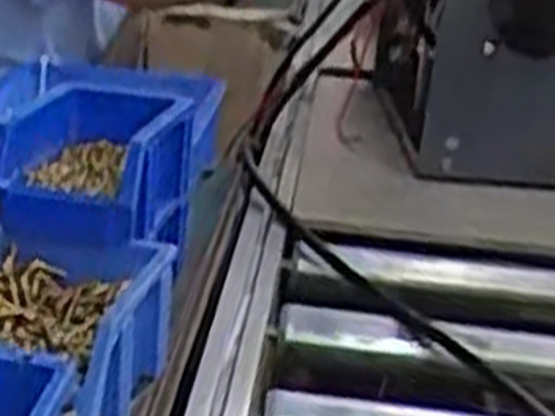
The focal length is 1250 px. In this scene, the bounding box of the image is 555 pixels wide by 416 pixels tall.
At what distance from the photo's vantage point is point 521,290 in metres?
1.088

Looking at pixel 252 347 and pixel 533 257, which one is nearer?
pixel 252 347

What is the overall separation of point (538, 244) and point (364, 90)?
20.98 inches

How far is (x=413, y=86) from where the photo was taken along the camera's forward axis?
157.0 cm

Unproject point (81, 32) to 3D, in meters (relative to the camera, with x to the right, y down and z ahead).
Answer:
(-0.226, -0.201, 1.438)

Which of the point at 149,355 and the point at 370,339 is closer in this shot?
the point at 149,355

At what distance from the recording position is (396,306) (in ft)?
3.210

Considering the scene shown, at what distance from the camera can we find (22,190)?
2.614 ft

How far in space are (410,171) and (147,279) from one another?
0.599 meters

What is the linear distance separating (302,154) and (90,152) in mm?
532

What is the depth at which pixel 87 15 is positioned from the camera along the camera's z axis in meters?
1.424

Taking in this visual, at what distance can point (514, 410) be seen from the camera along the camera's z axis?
0.858 meters

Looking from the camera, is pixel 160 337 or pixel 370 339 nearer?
pixel 160 337

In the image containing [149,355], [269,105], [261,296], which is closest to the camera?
[149,355]

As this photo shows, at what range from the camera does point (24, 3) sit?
4.608ft

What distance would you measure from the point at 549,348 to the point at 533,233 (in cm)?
18.7

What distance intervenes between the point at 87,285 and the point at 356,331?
0.267 m

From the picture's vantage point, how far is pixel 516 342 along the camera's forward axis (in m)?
0.955

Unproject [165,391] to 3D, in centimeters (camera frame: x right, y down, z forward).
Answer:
(-7.1, 11.6, 78.4)

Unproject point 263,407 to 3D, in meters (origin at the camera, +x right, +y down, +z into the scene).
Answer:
(-0.009, 0.135, 0.840)

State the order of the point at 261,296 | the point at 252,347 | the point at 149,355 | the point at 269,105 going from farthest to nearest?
the point at 269,105, the point at 261,296, the point at 252,347, the point at 149,355

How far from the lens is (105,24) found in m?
1.452

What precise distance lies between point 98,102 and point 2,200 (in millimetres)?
188
